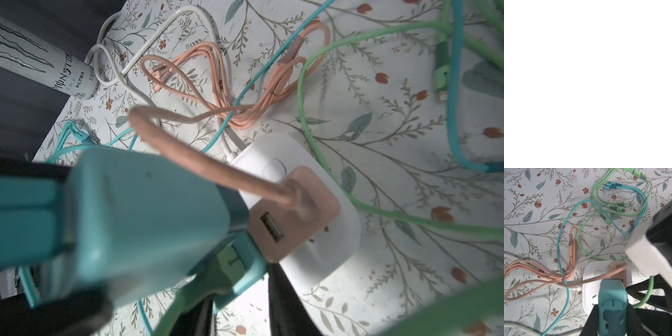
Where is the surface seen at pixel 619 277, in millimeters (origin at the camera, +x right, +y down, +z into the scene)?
(49, 37, 152)

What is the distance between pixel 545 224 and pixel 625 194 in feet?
0.700

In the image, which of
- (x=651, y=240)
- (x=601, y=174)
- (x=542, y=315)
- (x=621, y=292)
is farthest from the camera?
(x=601, y=174)

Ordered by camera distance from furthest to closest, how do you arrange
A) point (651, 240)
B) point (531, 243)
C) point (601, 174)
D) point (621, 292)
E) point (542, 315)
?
point (601, 174) → point (531, 243) → point (542, 315) → point (621, 292) → point (651, 240)

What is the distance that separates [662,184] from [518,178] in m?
0.380

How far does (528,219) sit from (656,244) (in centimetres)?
28.4

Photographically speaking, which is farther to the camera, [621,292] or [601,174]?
[601,174]

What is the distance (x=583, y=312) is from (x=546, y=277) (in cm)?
9.9

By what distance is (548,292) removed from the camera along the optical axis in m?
0.234

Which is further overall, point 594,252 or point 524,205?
point 524,205

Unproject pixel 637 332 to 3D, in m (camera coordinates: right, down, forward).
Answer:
(0.030, 0.047, 0.058)

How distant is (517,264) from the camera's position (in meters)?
0.244

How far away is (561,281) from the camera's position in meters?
0.226

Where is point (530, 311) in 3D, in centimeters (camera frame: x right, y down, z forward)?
(-10.6, 10.8, 23.1)

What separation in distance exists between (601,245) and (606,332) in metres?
0.191

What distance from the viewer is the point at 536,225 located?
0.266 metres

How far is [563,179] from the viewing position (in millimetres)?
285

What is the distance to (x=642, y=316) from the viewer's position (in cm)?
9.4

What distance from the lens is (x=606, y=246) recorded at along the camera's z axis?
241mm

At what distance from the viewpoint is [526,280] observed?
244 mm

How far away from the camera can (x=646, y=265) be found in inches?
2.34

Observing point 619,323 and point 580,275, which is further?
point 580,275

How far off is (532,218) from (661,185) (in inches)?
13.99
